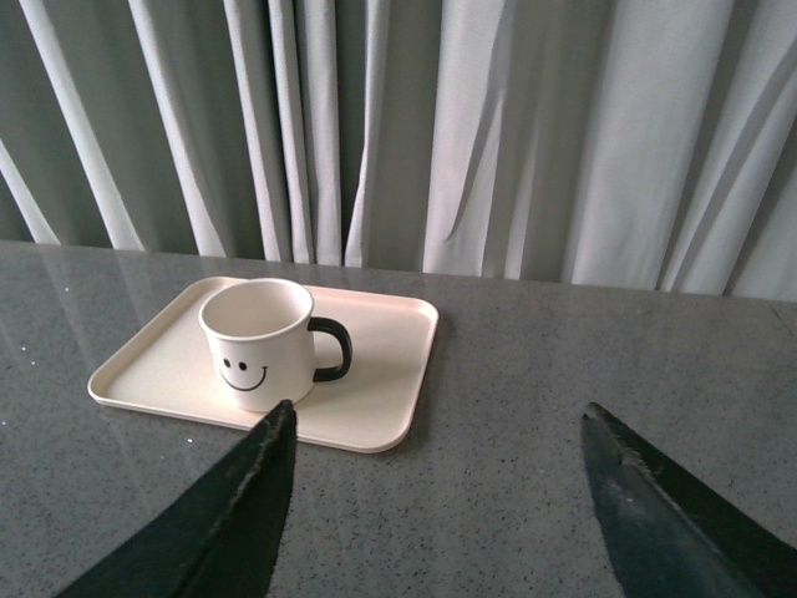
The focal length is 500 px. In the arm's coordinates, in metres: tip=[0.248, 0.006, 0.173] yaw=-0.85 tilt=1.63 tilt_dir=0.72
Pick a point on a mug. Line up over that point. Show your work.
Mug: at (259, 343)
Where the gripper would land: below the image
Error right in the image ≈ -0.117 m
Error up in the image ≈ 0.245 m
Image right, in the arm's axes = (cos(yaw), sin(yaw)) = (cos(-0.85), sin(-0.85)) = (0.660, -0.751)
Image up, in the arm's axes = (-sin(yaw), cos(yaw)) = (0.751, 0.660)
Move = error right × image right + error up × image up = -0.117 × (0.660, -0.751) + 0.245 × (0.751, 0.660) = (0.107, 0.250) m
Goal = tip + move = (0.248, 0.006) + (0.107, 0.250) = (0.355, 0.256) m
Distance to move = √(0.107² + 0.250²) = 0.272 m
Lined up already (within 0.02 m)? 0.272 ≥ 0.02, so no
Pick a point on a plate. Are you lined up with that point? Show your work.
Plate: at (375, 375)
Where the gripper would land: below the image
Error right in the image ≈ -0.034 m
Error up in the image ≈ 0.313 m
Image right, in the arm's axes = (cos(yaw), sin(yaw)) = (cos(-0.85), sin(-0.85)) = (0.660, -0.751)
Image up, in the arm's axes = (-sin(yaw), cos(yaw)) = (0.751, 0.660)
Move = error right × image right + error up × image up = -0.034 × (0.660, -0.751) + 0.313 × (0.751, 0.660) = (0.213, 0.232) m
Goal = tip + move = (0.248, 0.006) + (0.213, 0.232) = (0.461, 0.238) m
Distance to move = √(0.213² + 0.232²) = 0.315 m
Lined up (within 0.02 m)? 0.315 ≥ 0.02, so no
